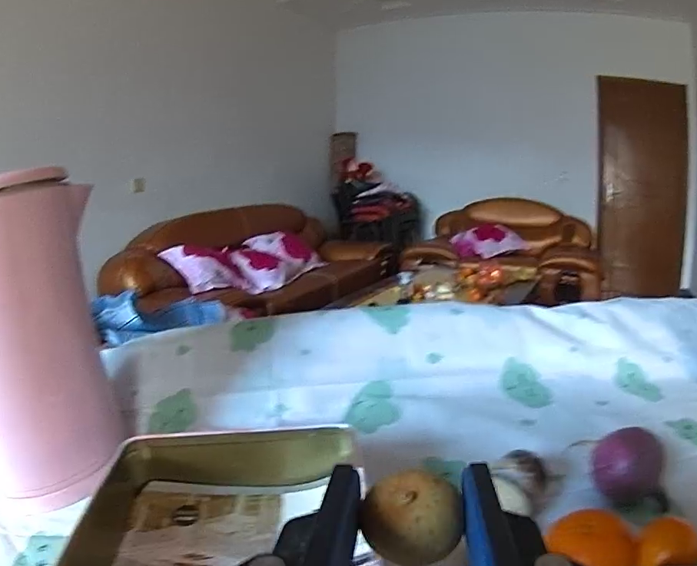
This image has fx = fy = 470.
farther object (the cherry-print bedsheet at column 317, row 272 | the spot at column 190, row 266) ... Cherry-print bedsheet not found.
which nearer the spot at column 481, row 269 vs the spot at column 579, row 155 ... The spot at column 481, row 269.
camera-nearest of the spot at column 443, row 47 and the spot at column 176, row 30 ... The spot at column 176, row 30.
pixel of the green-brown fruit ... column 411, row 518
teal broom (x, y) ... Not in frame.
